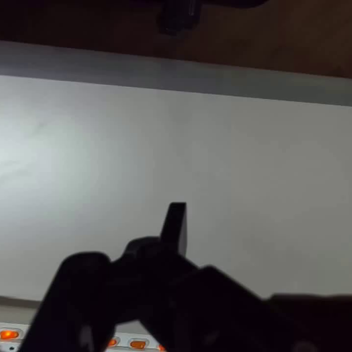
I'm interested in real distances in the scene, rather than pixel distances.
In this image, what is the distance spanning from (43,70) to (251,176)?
0.932 feet

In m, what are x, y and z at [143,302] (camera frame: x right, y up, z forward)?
(-0.010, -0.041, 0.118)

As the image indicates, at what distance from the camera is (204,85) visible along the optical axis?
43.5cm

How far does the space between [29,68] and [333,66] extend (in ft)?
3.668

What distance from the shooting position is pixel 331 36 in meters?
1.186

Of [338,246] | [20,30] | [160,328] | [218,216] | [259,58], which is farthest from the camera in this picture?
[259,58]

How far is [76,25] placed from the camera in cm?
110.5

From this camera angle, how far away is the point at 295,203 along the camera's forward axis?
51.3 cm

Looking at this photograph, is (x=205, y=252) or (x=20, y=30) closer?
(x=205, y=252)

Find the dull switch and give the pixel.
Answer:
(137, 344)

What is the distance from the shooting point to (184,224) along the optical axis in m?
0.142

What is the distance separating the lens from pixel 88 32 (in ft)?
3.658

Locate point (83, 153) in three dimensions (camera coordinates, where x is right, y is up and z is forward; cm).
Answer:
(-11.0, 2.7, 44.9)

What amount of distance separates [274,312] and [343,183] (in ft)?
1.610

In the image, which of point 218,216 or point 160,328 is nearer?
point 160,328

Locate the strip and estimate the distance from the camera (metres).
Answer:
[0,314], 0.497 metres

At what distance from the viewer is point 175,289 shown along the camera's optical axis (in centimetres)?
9.4

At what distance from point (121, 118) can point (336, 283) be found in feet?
1.464

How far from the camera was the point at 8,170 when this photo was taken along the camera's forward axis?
1.463ft
